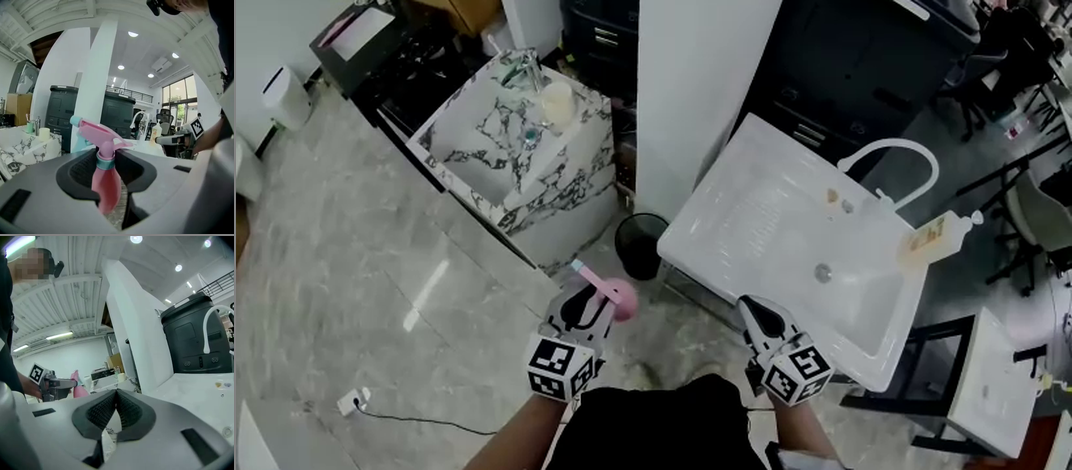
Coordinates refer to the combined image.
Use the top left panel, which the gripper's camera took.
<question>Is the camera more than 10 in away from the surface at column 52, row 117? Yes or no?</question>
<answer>yes</answer>
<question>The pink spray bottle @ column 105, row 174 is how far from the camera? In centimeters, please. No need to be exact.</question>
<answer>10 cm</answer>
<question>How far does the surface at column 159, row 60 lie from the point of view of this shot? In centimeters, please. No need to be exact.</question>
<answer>376 cm</answer>
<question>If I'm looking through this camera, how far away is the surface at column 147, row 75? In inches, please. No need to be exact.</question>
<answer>225 in</answer>
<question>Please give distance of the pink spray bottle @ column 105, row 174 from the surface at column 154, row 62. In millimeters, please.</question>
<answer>6493 mm</answer>
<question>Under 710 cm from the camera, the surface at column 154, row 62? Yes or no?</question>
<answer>yes</answer>
